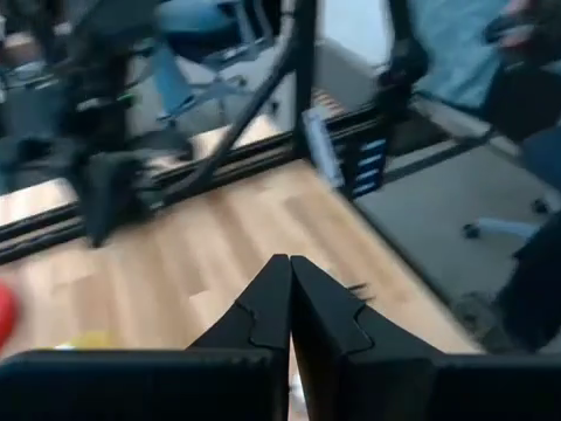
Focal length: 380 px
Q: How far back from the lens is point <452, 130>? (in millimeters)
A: I'd say 2399 mm.
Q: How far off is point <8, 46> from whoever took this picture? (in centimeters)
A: Maybe 126 cm.
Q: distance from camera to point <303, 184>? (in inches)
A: It's 29 in away.
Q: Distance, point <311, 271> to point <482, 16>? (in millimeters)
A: Approximately 2381 mm.
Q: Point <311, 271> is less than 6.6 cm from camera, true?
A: no
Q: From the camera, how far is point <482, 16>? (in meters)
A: Roughly 2.00 m.
